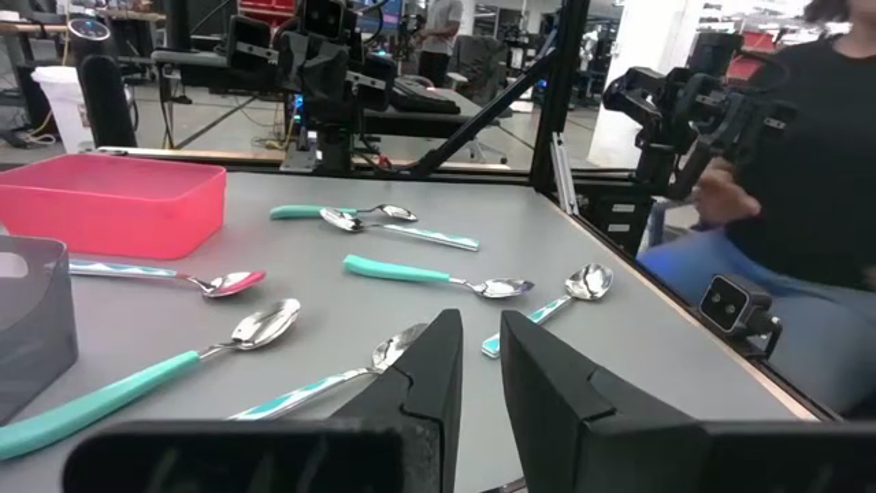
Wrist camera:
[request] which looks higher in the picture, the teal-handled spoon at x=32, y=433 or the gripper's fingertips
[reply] the gripper's fingertips
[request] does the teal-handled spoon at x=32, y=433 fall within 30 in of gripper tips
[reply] yes
